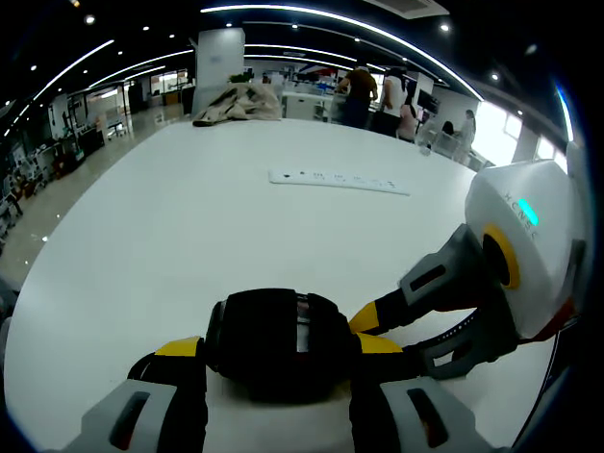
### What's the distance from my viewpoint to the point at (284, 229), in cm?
25.5 cm

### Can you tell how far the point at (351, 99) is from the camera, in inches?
90.6 in

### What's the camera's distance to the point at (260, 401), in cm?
10.8 cm

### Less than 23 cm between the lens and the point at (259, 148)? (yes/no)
no

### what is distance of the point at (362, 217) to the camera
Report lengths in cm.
30.1 cm

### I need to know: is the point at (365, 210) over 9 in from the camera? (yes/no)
yes

